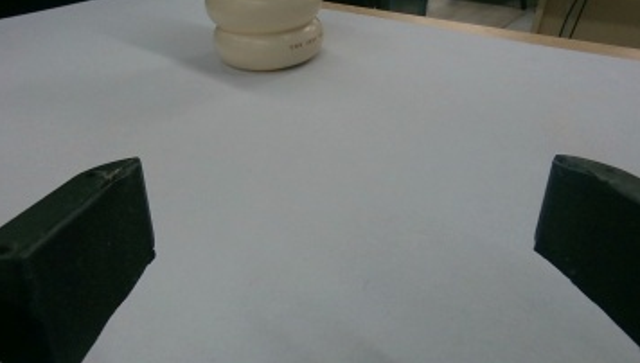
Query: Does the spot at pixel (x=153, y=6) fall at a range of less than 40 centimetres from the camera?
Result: no
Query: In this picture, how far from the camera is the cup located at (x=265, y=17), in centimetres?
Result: ~31.5 centimetres
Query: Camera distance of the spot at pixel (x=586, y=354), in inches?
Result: ~5.4 inches
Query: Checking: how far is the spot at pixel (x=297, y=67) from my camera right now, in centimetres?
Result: ~35.7 centimetres
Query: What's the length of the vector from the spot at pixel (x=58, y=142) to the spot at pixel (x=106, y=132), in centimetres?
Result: ~3.1 centimetres
